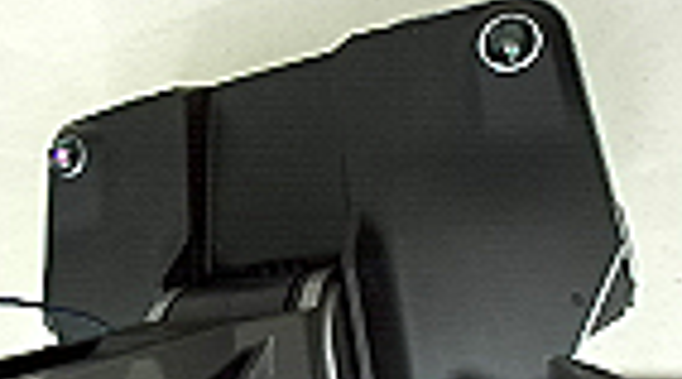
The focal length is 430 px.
Depth comparison between the spot at pixel (569, 371) and the spot at pixel (228, 98): which is farther?
Options: the spot at pixel (228, 98) | the spot at pixel (569, 371)
the spot at pixel (228, 98)

what depth is the spot at pixel (650, 227) at
Options: 0.337 m | 0.601 m | 1.909 m | 1.071 m
0.601 m

Which is further off, the spot at pixel (280, 371) or the spot at pixel (256, 151)?
Options: the spot at pixel (256, 151) | the spot at pixel (280, 371)
the spot at pixel (256, 151)

whether the spot at pixel (559, 93) is farther from the viewer than the spot at pixel (108, 45)
Options: Yes | No
No

